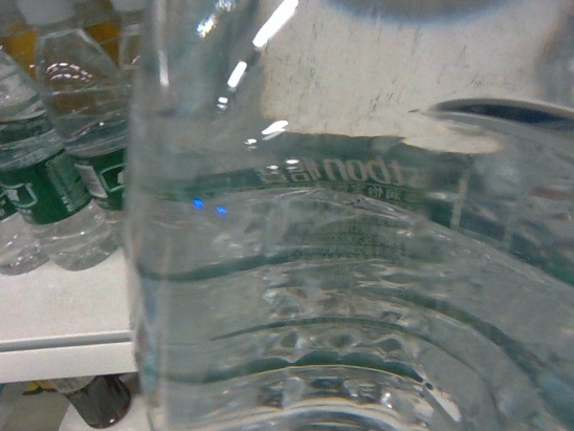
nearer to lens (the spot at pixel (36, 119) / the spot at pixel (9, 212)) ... The spot at pixel (36, 119).
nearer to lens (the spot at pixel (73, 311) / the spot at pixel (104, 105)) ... The spot at pixel (104, 105).
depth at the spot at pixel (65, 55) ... 304 mm.
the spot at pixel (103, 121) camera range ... 322 mm.
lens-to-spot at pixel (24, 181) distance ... 341 mm.
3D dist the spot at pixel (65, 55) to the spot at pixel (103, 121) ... 50 mm.
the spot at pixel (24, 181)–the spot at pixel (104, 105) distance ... 94 mm.
